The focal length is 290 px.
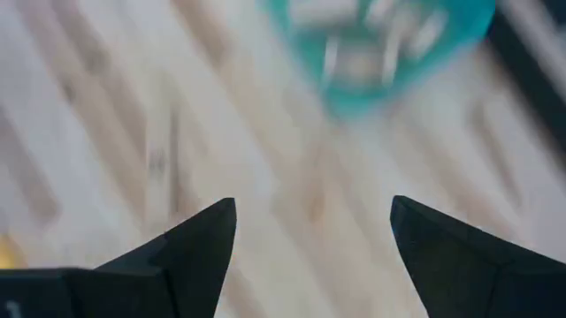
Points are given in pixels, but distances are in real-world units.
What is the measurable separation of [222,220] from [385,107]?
0.234 m

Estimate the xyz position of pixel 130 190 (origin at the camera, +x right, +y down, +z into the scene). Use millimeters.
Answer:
(-184, 35, 340)

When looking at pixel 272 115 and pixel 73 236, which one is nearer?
pixel 272 115

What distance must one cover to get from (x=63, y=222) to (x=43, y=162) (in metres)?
0.080

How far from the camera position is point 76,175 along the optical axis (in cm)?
35.3

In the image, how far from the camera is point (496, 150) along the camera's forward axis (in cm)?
26.5

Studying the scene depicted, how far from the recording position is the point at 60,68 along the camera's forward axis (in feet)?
1.135

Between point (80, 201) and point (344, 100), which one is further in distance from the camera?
point (80, 201)

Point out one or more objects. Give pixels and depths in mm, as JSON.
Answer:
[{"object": "teal bin", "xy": [380, 53], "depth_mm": 251}]

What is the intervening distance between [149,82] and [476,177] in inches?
13.98

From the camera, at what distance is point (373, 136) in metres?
0.285

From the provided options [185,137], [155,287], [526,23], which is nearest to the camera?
[155,287]

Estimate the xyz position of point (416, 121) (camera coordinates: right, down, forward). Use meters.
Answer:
(0.126, -0.038, 0.276)

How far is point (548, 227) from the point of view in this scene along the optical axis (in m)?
0.261

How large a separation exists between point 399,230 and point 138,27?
13.78 inches

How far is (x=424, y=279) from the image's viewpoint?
0.279 feet

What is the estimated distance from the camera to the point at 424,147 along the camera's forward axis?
27.6 cm

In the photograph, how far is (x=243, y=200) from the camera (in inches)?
12.40
